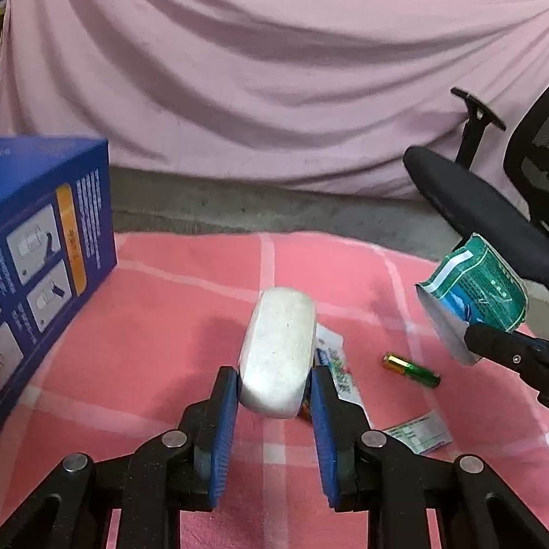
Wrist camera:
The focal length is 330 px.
Sliding the camera sideways to centre the small label at (425, 433), which way should it move, left or right?
=> Right
Pushing the small label at (425, 433) from its left side in the image, would it travel toward the edge or the middle of the photo?
=> The edge
